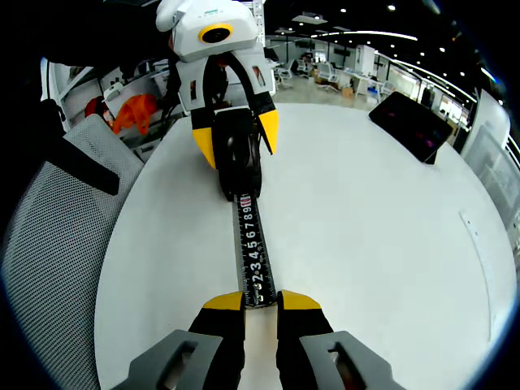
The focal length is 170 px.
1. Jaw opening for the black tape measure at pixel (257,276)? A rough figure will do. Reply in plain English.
The black tape measure at pixel (257,276) is roughly 2 centimeters across.
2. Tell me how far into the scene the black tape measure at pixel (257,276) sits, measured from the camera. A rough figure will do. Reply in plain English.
From the viewpoint of this photo, the black tape measure at pixel (257,276) is 13 centimeters away.
